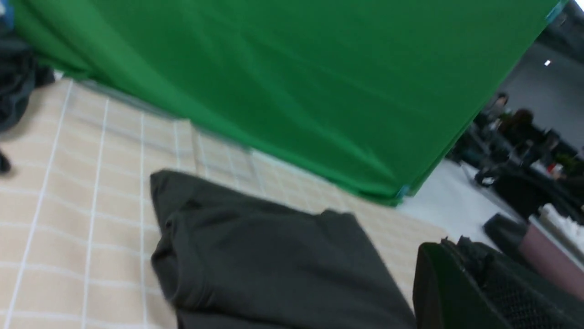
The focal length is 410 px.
[request] In this picture, how far from the camera is the spot at pixel (511, 177) (cm)?
[reply] ~183.6cm
[request] What is the depth value of the spot at pixel (247, 307) (cm)?
[reply] ~38.8cm
[request] The spot at pixel (382, 60) nearer to the lens than the spot at pixel (269, 220)? True or false?
[reply] False
[request] checking depth order, the spot at pixel (216, 157) or the spot at pixel (13, 41) nearer the camera?
[reply] The spot at pixel (13, 41)
[request] Find the depth of the spot at pixel (490, 204). Report lengths in cm.
[reply] ~168.1cm
[request] Length of the straight line joining the spot at pixel (13, 41) and the spot at pixel (216, 157) (cm)?
[reply] ~28.9cm
[request] How far apart are the spot at pixel (490, 204) and the spot at pixel (382, 60) in real space, point to point (cm)?
[reply] ~119.4cm
